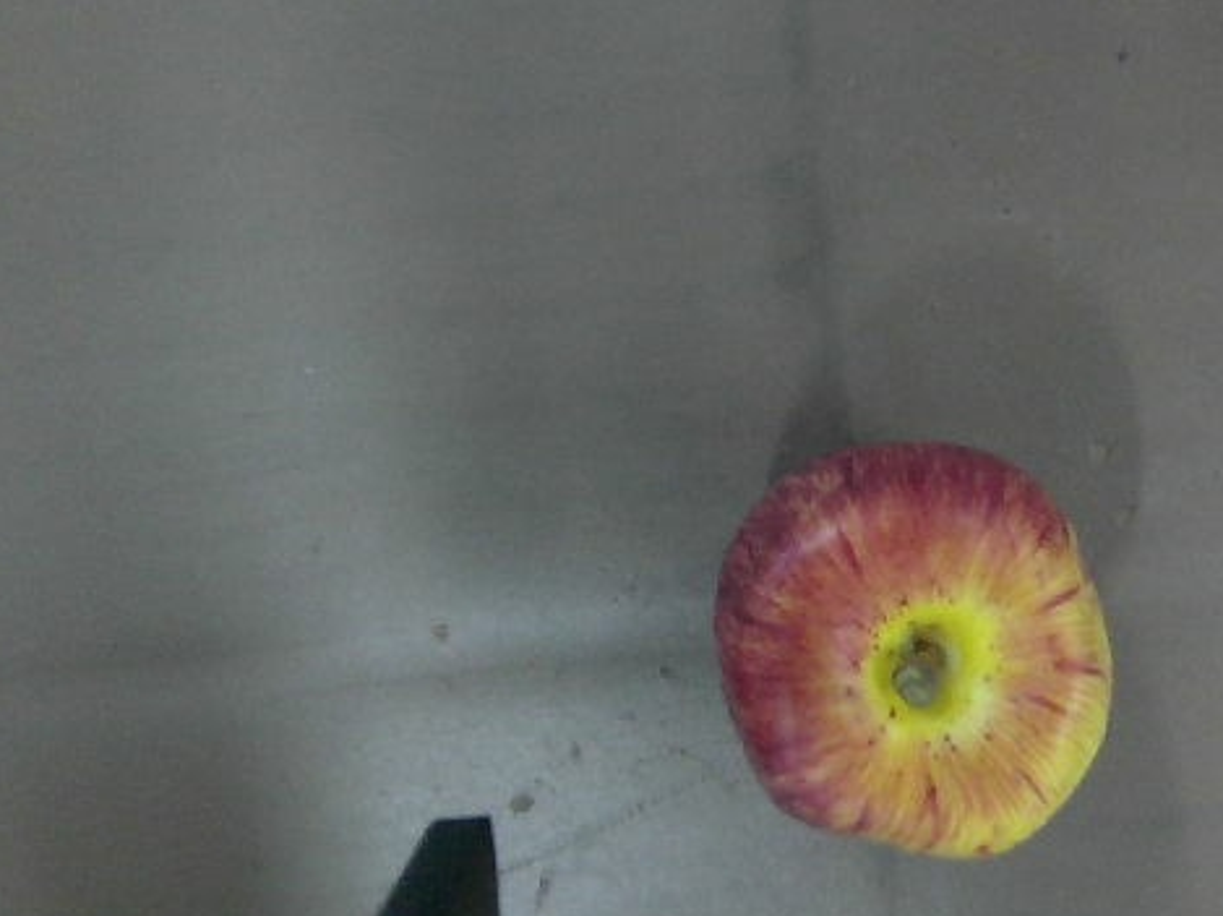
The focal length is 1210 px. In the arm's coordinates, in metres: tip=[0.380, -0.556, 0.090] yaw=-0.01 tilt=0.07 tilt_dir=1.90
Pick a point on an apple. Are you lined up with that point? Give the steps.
Apple: at (911, 627)
Where the gripper would land: (853, 782)
Gap right in the picture ≈ 0.010 m
Gap up in the picture ≈ 0.023 m
Picture right, in the arm's axes = (cos(yaw), sin(yaw)) = (cos(-0.01), sin(-0.01)) = (1.000, -0.010)
Picture up, in the arm's axes = (-sin(yaw), cos(yaw)) = (0.010, 1.000)
Move = gap right × picture right + gap up × picture up = 0.010 × (1.000, -0.010) + 0.023 × (0.010, 1.000) = (0.010, 0.023) m
Target = tip + move = (0.380, -0.556) + (0.010, 0.023) = (0.390, -0.533) m
Length of the move = √(0.010² + 0.023²) = 0.025 m
Lined up (within 0.02 m)? 0.025 ≥ 0.02, so no
